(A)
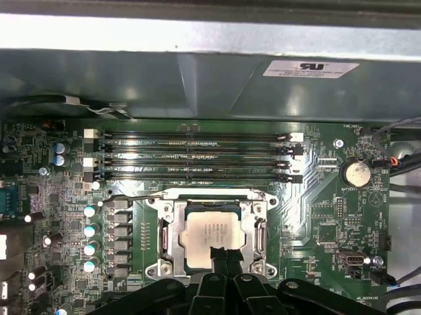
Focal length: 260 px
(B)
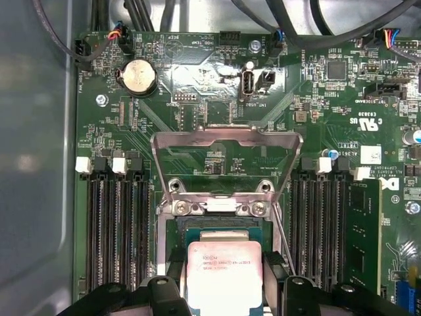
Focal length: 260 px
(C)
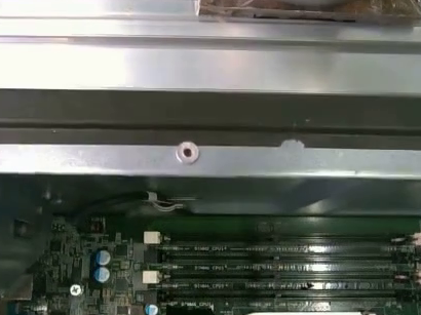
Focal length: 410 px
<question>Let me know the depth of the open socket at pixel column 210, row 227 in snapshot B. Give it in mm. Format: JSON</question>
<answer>{"answer_mm": 153}</answer>
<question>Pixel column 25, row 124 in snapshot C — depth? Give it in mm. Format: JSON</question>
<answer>{"answer_mm": 85}</answer>
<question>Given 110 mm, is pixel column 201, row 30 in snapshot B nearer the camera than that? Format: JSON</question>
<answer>{"answer": false}</answer>
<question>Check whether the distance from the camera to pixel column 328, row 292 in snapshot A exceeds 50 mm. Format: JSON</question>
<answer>{"answer": true}</answer>
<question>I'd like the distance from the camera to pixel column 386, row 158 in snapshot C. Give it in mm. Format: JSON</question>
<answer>{"answer_mm": 95}</answer>
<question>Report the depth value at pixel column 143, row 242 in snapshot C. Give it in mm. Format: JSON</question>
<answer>{"answer_mm": 227}</answer>
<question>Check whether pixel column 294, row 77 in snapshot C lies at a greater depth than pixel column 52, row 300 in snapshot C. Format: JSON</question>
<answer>{"answer": true}</answer>
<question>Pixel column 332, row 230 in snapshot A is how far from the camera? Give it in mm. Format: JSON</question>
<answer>{"answer_mm": 210}</answer>
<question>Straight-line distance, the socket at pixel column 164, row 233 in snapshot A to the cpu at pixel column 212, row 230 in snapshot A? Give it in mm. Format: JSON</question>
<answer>{"answer_mm": 36}</answer>
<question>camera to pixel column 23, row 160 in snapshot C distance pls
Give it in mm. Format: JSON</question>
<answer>{"answer_mm": 84}</answer>
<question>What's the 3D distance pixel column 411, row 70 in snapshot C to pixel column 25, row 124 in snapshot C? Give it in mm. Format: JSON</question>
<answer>{"answer_mm": 294}</answer>
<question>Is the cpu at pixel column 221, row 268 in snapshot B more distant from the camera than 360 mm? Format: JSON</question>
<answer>{"answer": false}</answer>
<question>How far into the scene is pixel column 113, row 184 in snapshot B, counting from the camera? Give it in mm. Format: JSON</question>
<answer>{"answer_mm": 158}</answer>
